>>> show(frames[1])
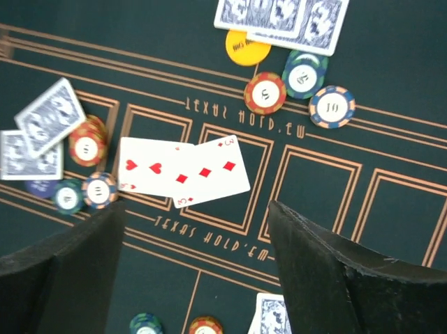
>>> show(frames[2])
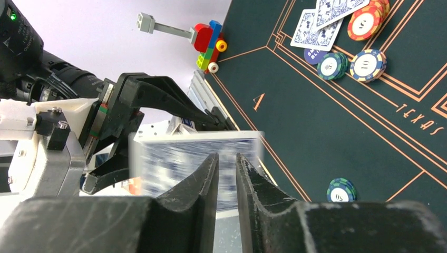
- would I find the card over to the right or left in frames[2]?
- Right.
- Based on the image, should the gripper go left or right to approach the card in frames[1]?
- Left.
